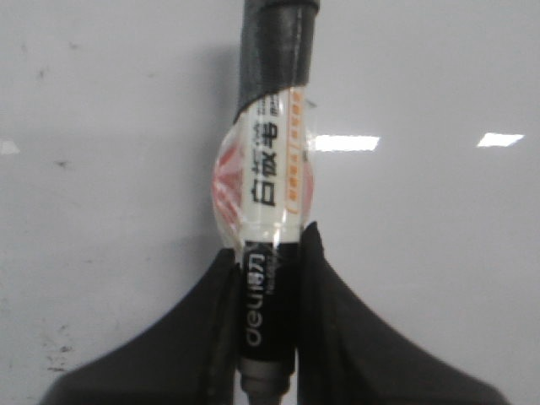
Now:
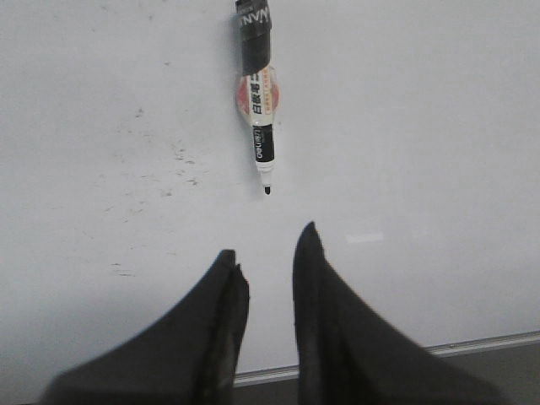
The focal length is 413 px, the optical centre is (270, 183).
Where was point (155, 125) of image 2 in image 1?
[16, 290]
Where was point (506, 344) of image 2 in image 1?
out of view
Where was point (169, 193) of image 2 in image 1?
out of view
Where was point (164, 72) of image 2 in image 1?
[56, 181]
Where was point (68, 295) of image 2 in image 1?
out of view
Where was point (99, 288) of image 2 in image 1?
out of view
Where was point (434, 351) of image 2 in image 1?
out of view
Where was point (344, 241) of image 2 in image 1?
out of view
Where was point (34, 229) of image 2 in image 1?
out of view
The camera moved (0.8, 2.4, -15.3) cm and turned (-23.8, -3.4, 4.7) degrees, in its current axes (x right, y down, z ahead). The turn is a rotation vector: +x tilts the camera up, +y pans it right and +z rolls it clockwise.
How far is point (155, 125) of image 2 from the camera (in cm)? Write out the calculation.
Same point in image 1: (16, 290)
Lens distortion: small
Corrected for the turn = (16, 290) rotated by (23.8, 3.4, -4.7) degrees = (57, 133)
Shift in x = 57 - 155 = -98 px
Pixels from centre = 57 - 270 = -213 px
Depth = (focal length · move right - pixels from centre · move ahead) / shift = (413 · 0.8 - (-213) · (-15.3)) / (-98) = (330.4 - 3258.9) / (-98) = -2928.5 / (-98) = 29.9 cm
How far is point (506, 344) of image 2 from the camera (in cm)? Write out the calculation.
Same point in image 1: out of view, so can't triangulate
Depth by eye ≈ 43.3 cm
